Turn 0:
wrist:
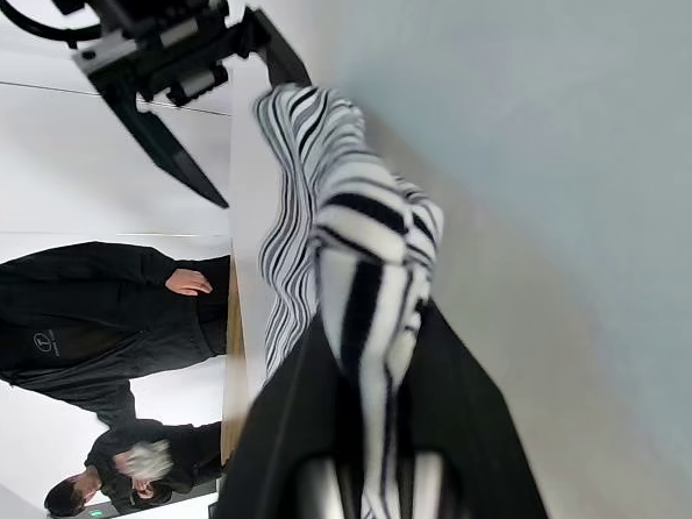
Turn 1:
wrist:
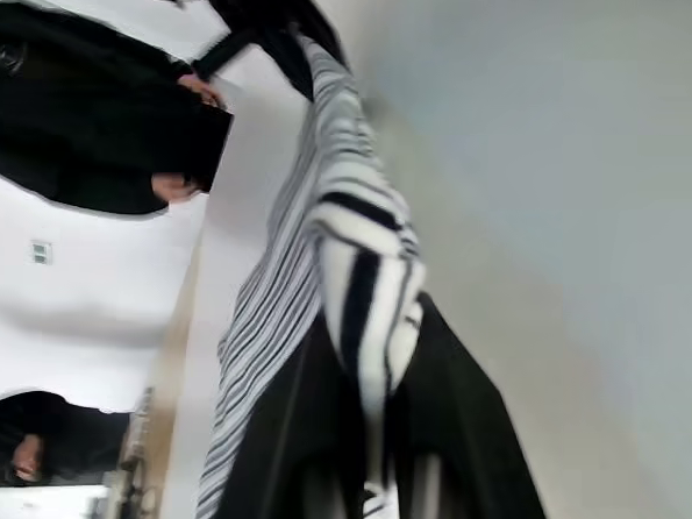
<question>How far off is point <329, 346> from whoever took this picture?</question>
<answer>6.2 cm</answer>
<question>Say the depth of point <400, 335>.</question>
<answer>6.3 cm</answer>
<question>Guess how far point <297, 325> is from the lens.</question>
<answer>17.2 cm</answer>
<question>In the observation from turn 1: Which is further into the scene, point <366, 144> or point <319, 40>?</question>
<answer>point <319, 40></answer>
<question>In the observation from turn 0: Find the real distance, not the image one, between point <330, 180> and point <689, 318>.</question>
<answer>8.5 cm</answer>
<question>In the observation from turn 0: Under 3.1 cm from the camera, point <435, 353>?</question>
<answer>no</answer>
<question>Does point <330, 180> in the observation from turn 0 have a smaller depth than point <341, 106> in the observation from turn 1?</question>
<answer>yes</answer>
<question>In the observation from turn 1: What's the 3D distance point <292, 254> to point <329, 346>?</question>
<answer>13.2 cm</answer>
